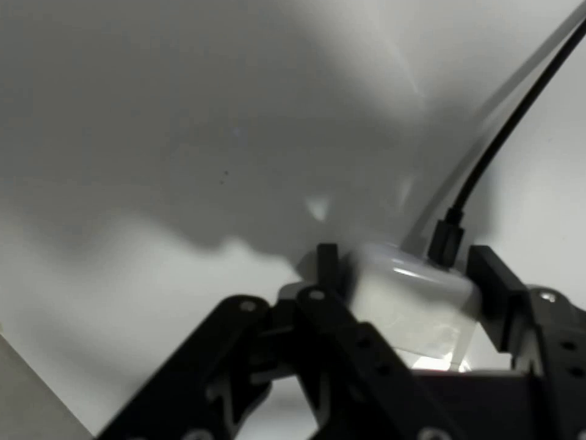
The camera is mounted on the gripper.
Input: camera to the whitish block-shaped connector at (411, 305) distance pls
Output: That's 14.8 centimetres.
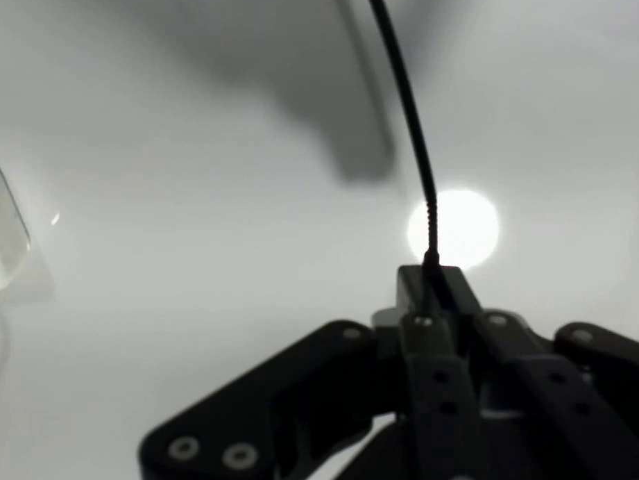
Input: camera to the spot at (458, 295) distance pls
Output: That's 14.2 centimetres.
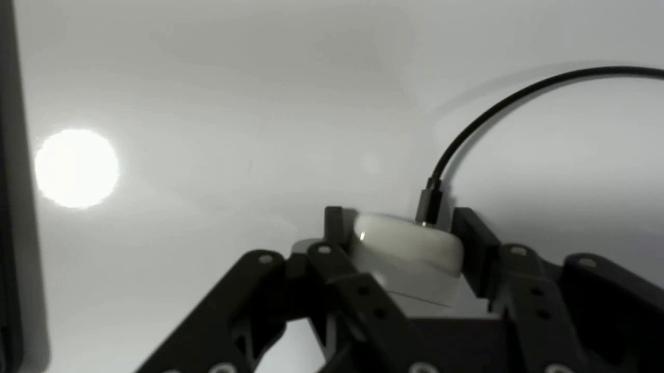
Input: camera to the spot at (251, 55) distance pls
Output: That's 17.7 centimetres.
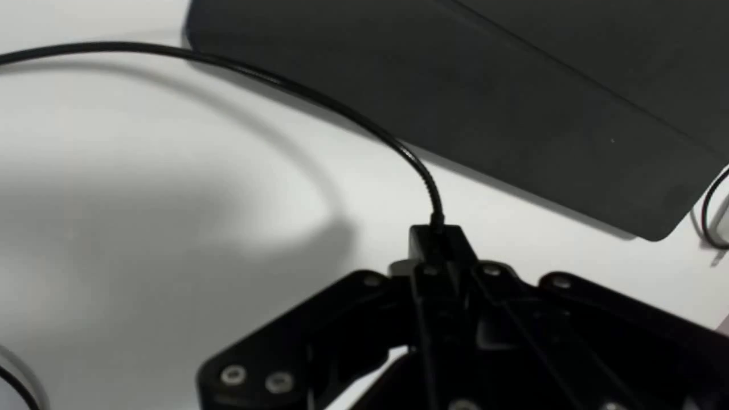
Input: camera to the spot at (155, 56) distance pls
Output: That's 17.9 centimetres.
